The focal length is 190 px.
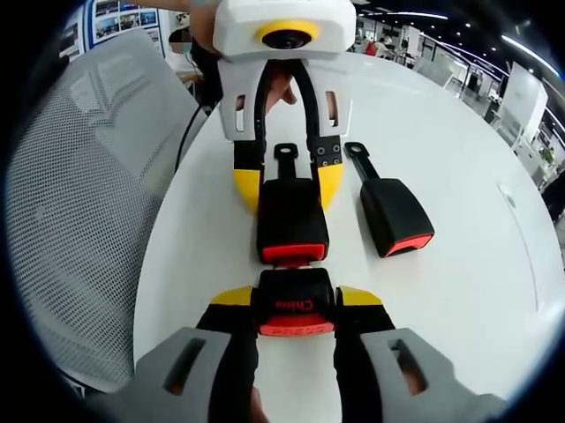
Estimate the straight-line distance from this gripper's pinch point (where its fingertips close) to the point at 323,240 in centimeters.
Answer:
4.5

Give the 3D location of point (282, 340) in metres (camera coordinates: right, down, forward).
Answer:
(-0.004, 0.092, 0.108)

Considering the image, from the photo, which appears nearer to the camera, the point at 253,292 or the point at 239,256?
the point at 253,292

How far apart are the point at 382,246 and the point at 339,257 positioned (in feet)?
0.12

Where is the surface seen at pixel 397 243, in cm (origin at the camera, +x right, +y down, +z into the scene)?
(8.5, 2.7, 12.7)

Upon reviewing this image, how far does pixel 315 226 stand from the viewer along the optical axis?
13.3 centimetres

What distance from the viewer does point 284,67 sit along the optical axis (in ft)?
0.41

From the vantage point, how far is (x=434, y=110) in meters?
0.41

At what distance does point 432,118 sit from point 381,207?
46.0 centimetres

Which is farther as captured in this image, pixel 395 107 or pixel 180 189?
pixel 395 107

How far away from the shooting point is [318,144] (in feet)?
0.46

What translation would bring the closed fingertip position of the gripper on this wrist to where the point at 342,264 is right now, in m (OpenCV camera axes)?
(0.040, -0.017, 0.018)

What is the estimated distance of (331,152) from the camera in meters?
0.14

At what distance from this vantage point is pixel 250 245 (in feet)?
0.50

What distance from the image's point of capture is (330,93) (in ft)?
0.40

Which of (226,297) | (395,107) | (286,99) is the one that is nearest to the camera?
(226,297)

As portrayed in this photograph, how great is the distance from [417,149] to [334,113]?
8.75 inches

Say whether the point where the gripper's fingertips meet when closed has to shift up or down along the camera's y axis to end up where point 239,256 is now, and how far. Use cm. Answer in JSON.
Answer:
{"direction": "up", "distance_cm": 2.3}

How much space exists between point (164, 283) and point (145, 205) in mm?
115

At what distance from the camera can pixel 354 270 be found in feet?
0.46

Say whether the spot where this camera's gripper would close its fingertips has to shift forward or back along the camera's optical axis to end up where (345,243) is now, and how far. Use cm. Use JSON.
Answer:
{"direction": "forward", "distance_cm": 2.9}

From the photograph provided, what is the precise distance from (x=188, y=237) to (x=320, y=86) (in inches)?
6.72

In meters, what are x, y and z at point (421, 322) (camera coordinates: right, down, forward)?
(0.112, 0.096, 0.106)

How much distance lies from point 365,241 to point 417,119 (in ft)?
1.28

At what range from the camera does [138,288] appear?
0.397 ft

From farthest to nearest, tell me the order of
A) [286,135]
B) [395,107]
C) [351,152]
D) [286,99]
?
[395,107] → [286,135] → [351,152] → [286,99]

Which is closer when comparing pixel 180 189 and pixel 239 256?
pixel 239 256
